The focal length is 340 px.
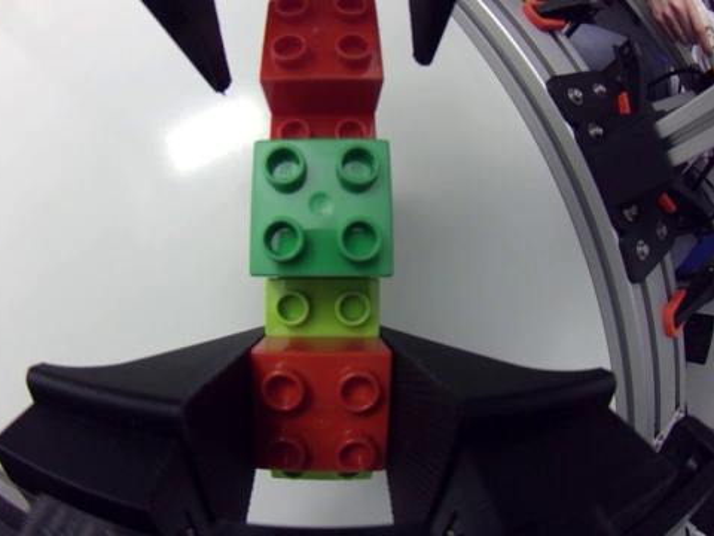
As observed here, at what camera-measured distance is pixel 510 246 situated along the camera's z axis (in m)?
0.214

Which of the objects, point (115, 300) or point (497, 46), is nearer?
point (115, 300)

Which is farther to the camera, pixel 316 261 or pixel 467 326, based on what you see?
pixel 467 326

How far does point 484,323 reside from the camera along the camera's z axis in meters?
0.206

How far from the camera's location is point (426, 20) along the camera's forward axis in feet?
0.237

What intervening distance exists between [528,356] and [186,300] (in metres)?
0.228

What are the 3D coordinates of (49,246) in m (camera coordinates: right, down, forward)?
(-0.225, -0.011, 0.172)

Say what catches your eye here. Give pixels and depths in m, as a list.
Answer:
- red brick (322,425): 0.074 m
- lime brick (323,304): 0.093 m
- green brick (323,210): 0.077 m

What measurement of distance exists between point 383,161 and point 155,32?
272mm

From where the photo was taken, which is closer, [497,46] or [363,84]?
[363,84]

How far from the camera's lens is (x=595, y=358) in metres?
0.217

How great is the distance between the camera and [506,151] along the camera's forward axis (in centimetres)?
22.1

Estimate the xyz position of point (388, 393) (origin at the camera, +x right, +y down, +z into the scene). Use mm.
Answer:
(8, 29, 75)

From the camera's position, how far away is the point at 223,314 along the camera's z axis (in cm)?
18.7

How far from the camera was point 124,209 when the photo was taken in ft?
0.602

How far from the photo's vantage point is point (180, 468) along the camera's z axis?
0.036 meters

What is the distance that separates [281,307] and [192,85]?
0.201m

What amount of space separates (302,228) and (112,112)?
233 millimetres
